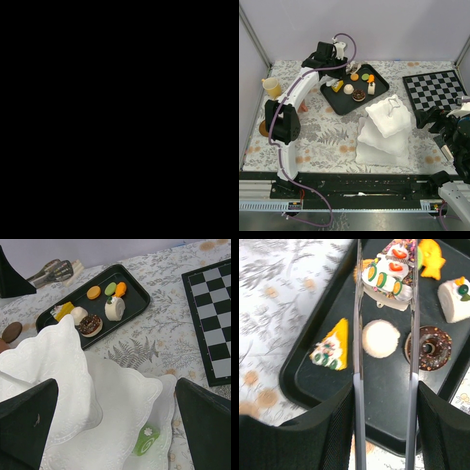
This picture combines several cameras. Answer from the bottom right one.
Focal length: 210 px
(1) Which is at a greater distance from the camera, the white roll seen at (x=457, y=299) or the white toy cake seen at (x=388, y=275)?
Solution: Probably the white roll.
(2) Depth of the yellow slice seen at (x=330, y=347) from the viewer?
Solution: About 28.9 centimeters.
(3) Say whether pixel (x=317, y=427) sits closer to the lens than the chocolate donut seen at (x=430, y=348) does. Return a boolean.
Solution: true
(4) Which of pixel (x=385, y=264) and pixel (x=401, y=368) is the camera farther from?
Solution: The farther one is pixel (x=401, y=368).
